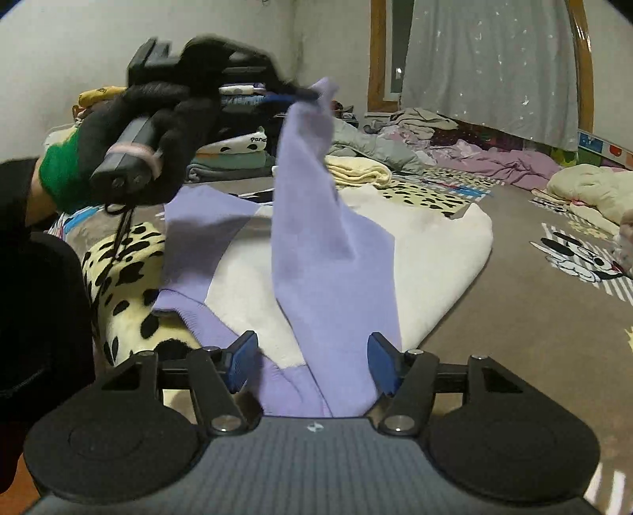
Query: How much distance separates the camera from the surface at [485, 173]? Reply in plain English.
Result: It's about 108.5cm away.
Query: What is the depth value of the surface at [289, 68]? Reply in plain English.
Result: Approximately 202.2cm.
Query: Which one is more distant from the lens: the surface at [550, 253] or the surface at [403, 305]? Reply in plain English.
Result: The surface at [550, 253], I'd say.
